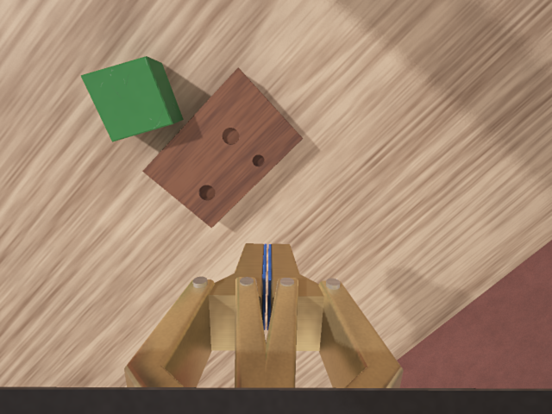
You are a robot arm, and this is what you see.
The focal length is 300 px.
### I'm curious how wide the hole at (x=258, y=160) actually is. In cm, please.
about 1.0 centimeters

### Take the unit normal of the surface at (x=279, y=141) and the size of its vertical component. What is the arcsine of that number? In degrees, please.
about 90 degrees

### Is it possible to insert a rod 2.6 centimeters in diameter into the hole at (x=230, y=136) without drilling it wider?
no

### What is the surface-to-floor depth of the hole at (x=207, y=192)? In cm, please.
about 0.7 centimeters

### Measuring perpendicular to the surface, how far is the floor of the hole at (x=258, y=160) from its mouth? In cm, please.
about 0.5 centimeters

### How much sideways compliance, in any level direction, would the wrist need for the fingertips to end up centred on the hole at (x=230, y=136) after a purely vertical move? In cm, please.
about 4.6 centimeters

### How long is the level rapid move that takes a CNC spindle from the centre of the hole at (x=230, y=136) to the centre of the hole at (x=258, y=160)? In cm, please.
about 2.9 centimeters

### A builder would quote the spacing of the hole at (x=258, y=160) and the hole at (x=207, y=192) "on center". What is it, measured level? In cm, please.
about 5.0 centimeters

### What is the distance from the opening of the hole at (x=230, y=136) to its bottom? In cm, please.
about 0.4 centimeters

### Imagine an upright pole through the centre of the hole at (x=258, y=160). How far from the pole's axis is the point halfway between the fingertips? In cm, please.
about 2.4 centimeters

